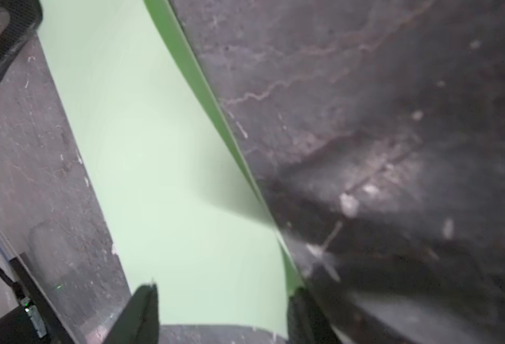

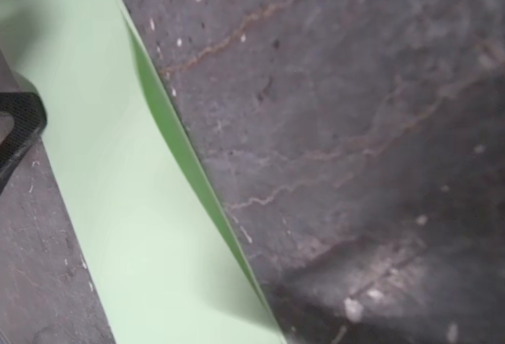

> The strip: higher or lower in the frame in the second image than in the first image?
lower
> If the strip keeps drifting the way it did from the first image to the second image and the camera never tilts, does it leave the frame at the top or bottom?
bottom
